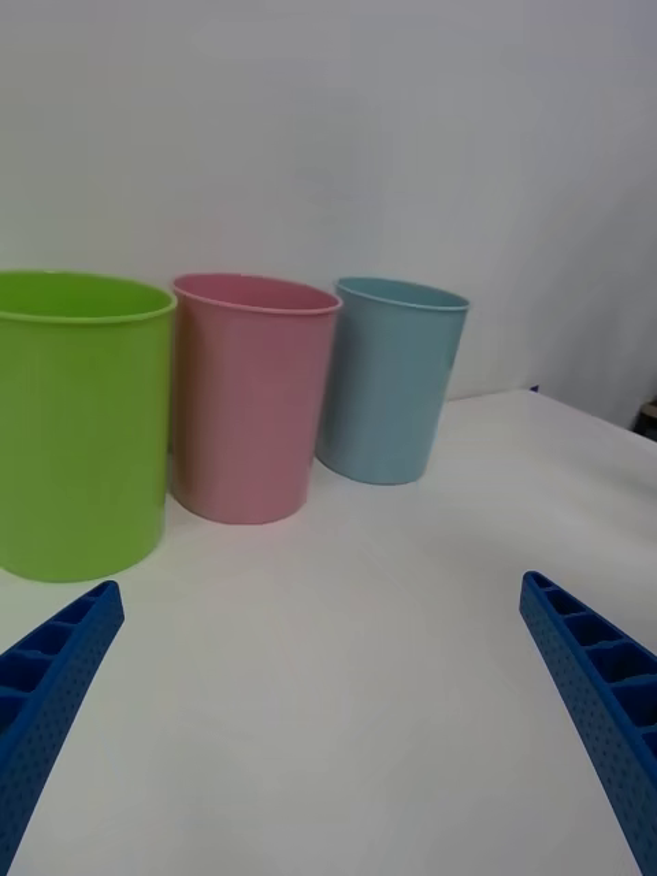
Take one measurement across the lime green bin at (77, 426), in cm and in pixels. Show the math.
True span ~ 26.3 cm
Edge pixels: (87, 274), (87, 581)
Span in the image = 581 - 274 = 307 px
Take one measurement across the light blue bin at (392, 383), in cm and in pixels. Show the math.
True span ~ 26.0 cm
Edge pixels: (365, 482), (405, 282)
Span in the image = sqrt((405 - 365)**2 + (482 - 282)**2) = 204 px
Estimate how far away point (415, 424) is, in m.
0.610
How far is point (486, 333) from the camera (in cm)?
91.3
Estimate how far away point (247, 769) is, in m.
0.312
